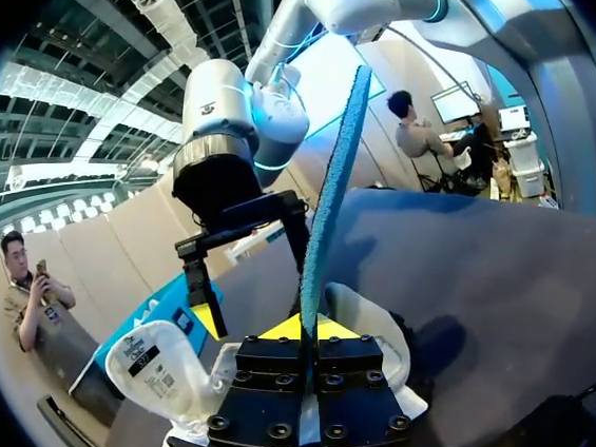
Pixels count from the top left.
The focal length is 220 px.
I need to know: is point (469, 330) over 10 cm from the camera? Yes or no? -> Yes
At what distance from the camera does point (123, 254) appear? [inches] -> 73.5
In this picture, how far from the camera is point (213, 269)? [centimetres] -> 259.4
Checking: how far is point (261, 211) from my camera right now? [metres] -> 0.204
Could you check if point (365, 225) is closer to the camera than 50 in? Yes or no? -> Yes
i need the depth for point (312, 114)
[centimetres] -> 168.6
